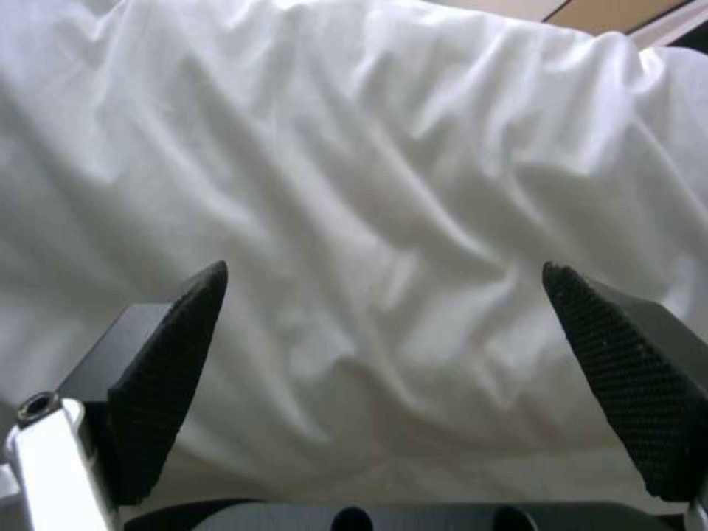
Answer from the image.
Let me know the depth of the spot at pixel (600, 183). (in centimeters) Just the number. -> 22
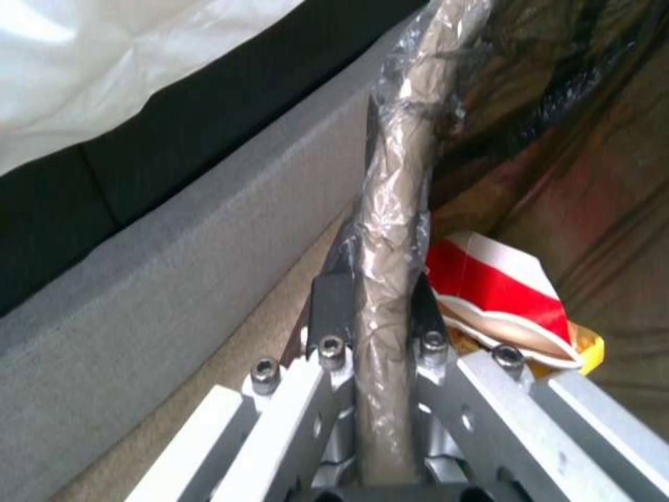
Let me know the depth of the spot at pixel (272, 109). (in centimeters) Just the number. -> 48
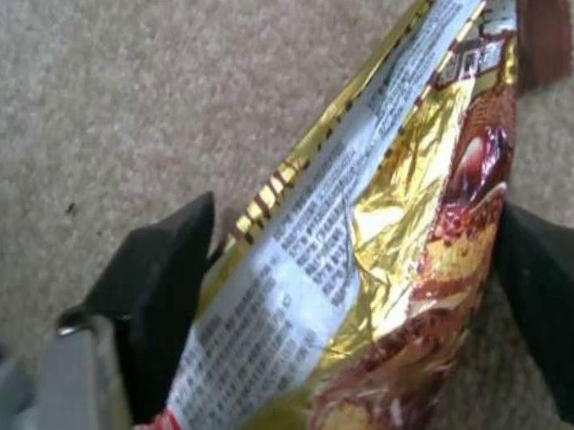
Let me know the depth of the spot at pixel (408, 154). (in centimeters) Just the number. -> 11
